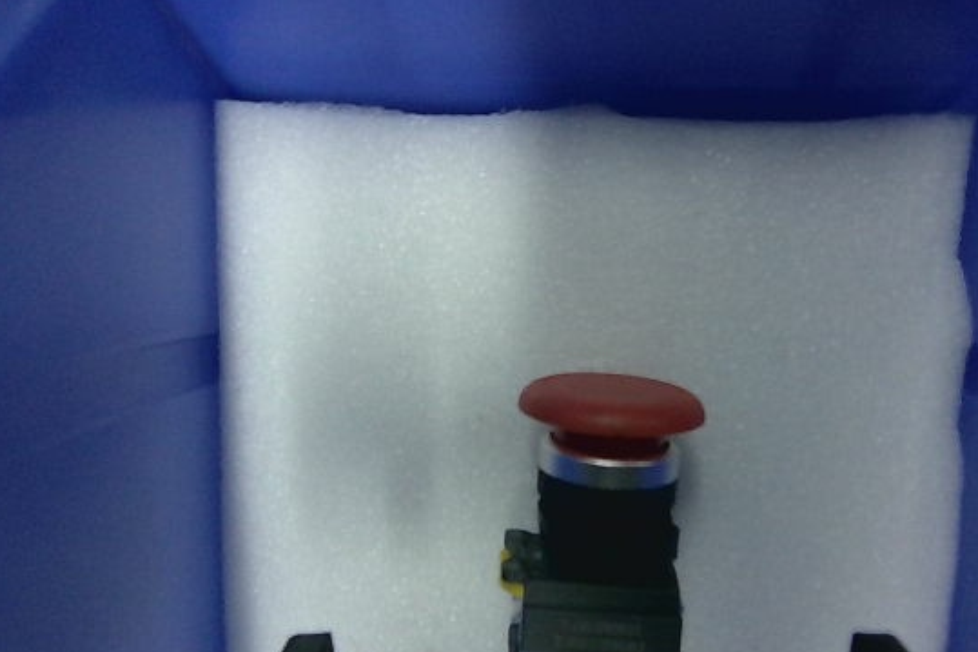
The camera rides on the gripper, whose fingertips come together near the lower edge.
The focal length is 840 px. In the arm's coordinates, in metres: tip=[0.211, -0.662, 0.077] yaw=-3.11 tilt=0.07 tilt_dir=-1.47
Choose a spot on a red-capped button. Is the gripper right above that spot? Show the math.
Red-capped button: at (585, 404)
Going straight down, the gripper lands at: (597, 632)
Gap right in the image ≈ -0.002 m
Gap up in the image ≈ 0.046 m
Image right, in the arm's axes = (cos(yaw), sin(yaw)) = (cos(-3.11), sin(-3.11)) = (-1.000, -0.032)
Image up, in the arm's axes = (-sin(yaw), cos(yaw)) = (0.032, -1.000)
Move = gap right × image right + gap up × image up = -0.002 × (-1.000, -0.032) + 0.046 × (0.032, -1.000) = (0.003, -0.046) m
New position = tip + move = (0.211, -0.662) + (0.003, -0.046) = (0.214, -0.708) m
Distance to move = √(0.003² + (-0.046)²) = 0.046 m
Lined up (within 0.02 m)? 0.046 ≥ 0.02, so no
